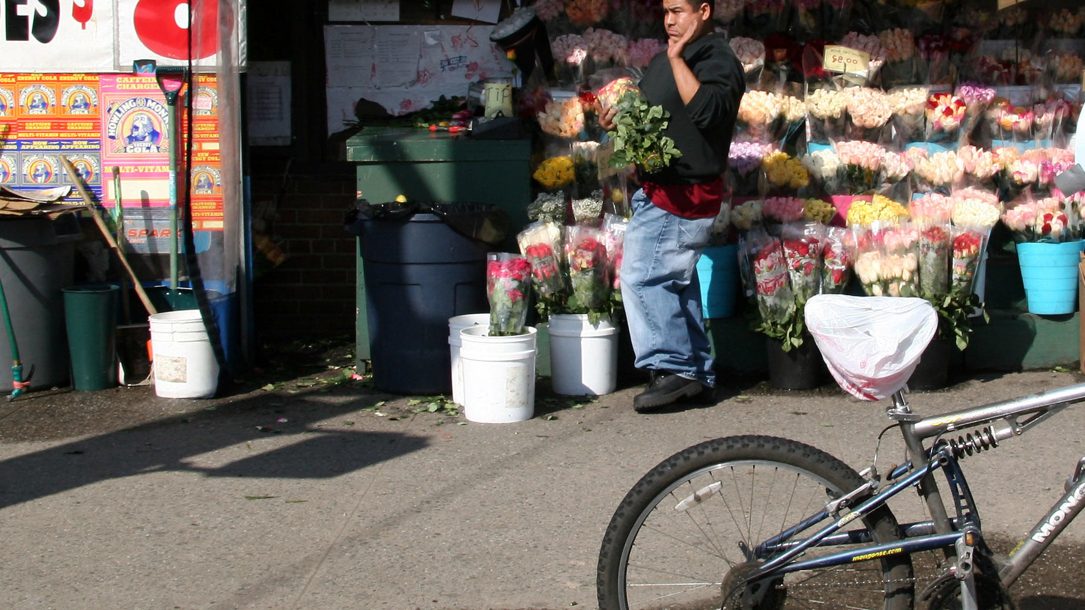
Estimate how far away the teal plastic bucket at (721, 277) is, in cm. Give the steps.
Opposite edges: (716, 246), (721, 318)
Real size ≈ 35.8 cm
Size in the image = √((721 - 716)² + (318 - 246)²) = 72 px
Focal length ≈ 1510 px
Distance = focal length × real size / size in the image = 1510 × 35.8 / 72 = 750.8 cm
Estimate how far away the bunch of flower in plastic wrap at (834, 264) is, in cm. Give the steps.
Opposite edges: (838, 226), (835, 294)
Real size ≈ 32.6 cm
Size in the image = √((838 - 835)² + (294 - 226)²) = 68 px
Distance = focal length × real size / size in the image = 1510 × 32.6 / 68 = 723.9 cm
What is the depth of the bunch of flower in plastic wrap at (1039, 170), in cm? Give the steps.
Opposite edges: (1006, 168), (1074, 163)
Real size ≈ 35.8 cm
Size in the image = √((1074 - 1006)² + (168 - 163)²) = 68 px
Distance = focal length × real size / size in the image = 1510 × 35.8 / 68 = 795.0 cm
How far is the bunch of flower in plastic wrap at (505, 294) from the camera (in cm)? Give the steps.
Opposite edges: (506, 252), (506, 335)
Real size ≈ 38.0 cm
Size in the image = 335 - 252 = 83 px
Distance = focal length × real size / size in the image = 1510 × 38.0 / 83 = 691.3 cm
